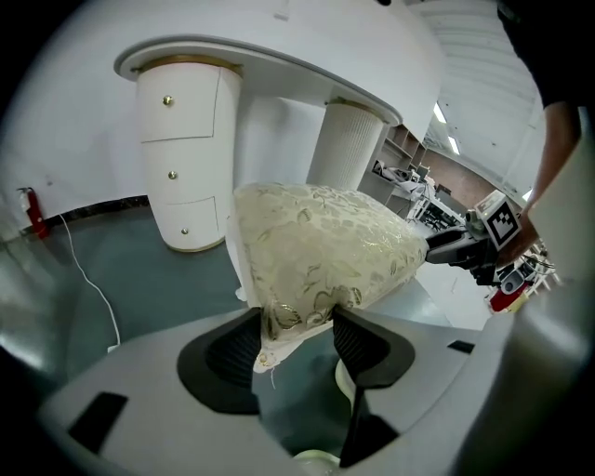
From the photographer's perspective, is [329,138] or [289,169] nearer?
[329,138]

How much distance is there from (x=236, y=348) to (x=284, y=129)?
947 mm

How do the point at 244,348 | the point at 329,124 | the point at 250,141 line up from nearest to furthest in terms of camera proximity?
the point at 244,348 → the point at 329,124 → the point at 250,141

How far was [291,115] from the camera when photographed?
65.3 cm

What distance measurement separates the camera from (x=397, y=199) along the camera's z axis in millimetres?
1081

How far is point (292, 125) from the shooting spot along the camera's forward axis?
0.697 metres

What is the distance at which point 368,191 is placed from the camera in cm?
113.3

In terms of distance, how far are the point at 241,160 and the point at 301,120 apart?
43.3 cm

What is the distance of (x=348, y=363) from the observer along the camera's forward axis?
0.258ft

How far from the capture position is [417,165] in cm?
128.2

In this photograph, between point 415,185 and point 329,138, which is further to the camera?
point 415,185

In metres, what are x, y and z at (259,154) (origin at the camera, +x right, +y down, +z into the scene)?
(-0.233, -0.500, 0.742)

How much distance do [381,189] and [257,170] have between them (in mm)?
956

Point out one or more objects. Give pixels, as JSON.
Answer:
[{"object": "floor", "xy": [121, 260]}]

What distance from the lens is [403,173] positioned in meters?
0.931

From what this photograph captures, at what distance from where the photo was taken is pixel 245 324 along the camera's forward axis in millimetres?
80

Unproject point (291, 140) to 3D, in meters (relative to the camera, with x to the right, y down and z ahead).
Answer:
(-0.047, -0.604, 0.757)

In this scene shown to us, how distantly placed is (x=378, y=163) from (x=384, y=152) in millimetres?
186
